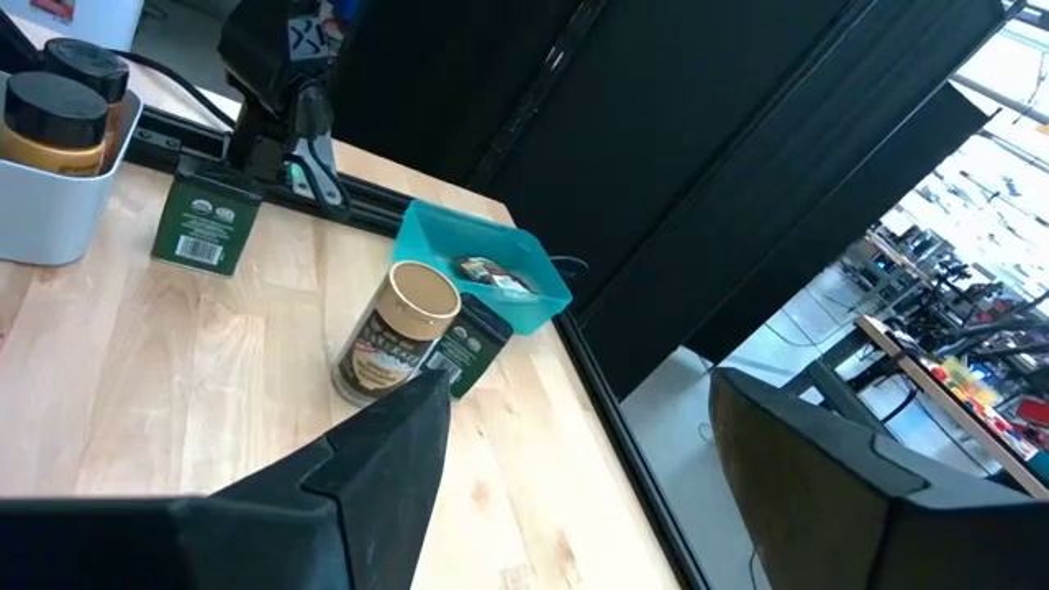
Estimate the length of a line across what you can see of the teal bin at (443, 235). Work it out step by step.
True span ≈ 20.0 cm
Edge pixels: (405, 213), (564, 307)
Span in the image = √((564 − 405)² + (307 − 213)²) = 185 px
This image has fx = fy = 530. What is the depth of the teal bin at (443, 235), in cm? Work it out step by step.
Depth = focal length × true span ÷ span in the image = 530 × 20.0 ÷ 185 = 57.3 cm
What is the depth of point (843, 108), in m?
1.430
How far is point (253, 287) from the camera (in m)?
0.437
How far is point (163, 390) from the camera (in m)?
0.334
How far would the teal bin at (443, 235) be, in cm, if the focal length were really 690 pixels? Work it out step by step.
Depth = focal length × true span ÷ span in the image = 690 × 20.0 ÷ 185 = 74.6 cm
